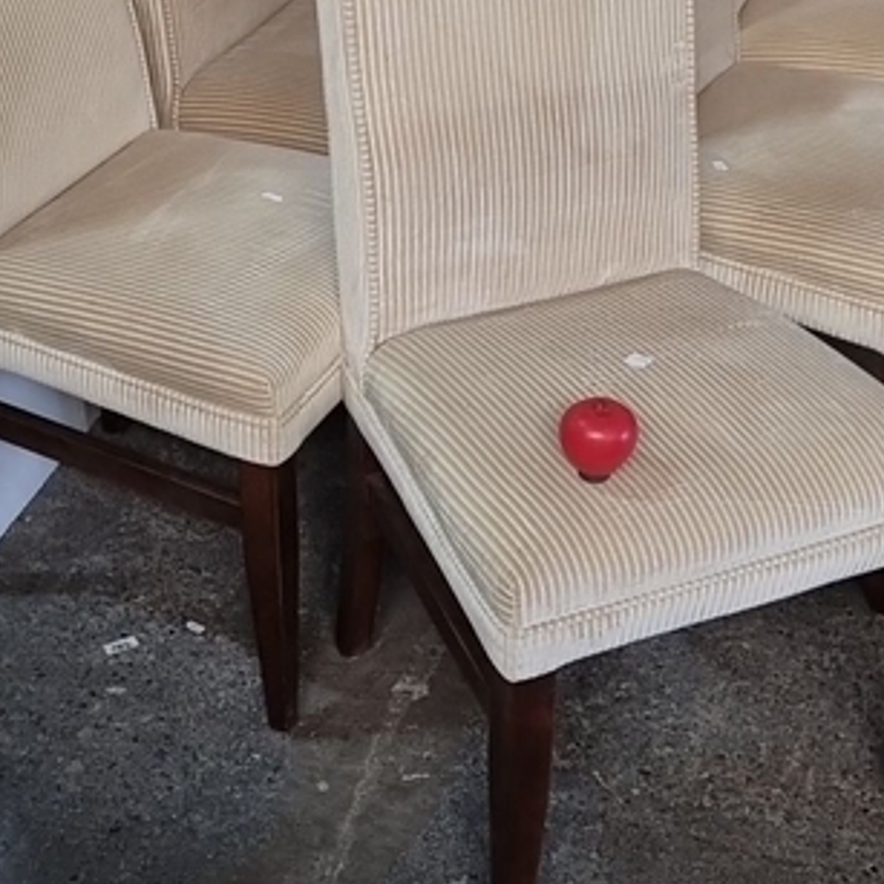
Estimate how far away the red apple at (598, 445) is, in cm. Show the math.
Endpoints: (598, 396), (598, 483)
Actual size ≈ 6.7 cm
Size in the image = 483 - 396 = 87 px
Focal length ≈ 1760 px
Depth = focal length * actual size / size in the image = 1760 * 6.7 / 87 = 135.5 cm
